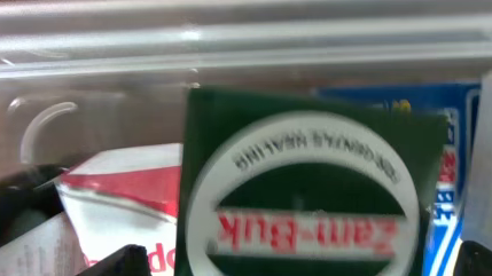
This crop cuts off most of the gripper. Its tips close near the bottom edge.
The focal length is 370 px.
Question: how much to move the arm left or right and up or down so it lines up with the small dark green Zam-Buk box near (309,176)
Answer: Right 0.5 cm, then up 2.7 cm

